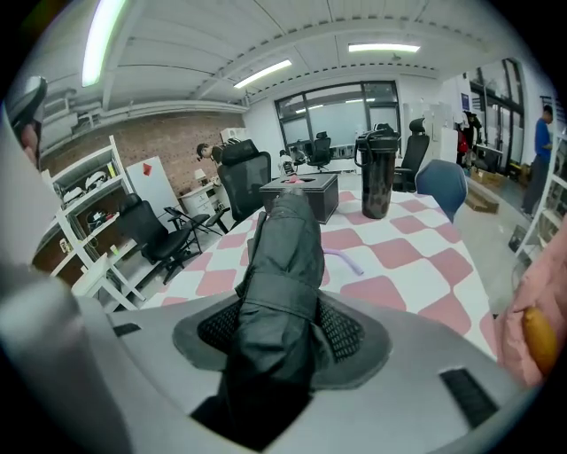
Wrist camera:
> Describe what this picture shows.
A wide-angle view of a workshop-like office, with a folded black umbrella in front of a table with a pink and white checked cloth, a dark box and a dark bottle on the table, and office chairs, shelves and people in the background.
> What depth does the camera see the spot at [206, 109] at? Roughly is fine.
8 ft
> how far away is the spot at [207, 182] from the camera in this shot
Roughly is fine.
9 ft
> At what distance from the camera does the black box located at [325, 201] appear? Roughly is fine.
1 ft
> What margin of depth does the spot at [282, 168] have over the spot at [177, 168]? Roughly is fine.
5 ft
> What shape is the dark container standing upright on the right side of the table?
Roughly a tall cylinder
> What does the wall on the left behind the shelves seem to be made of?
It seems to be made of brick.
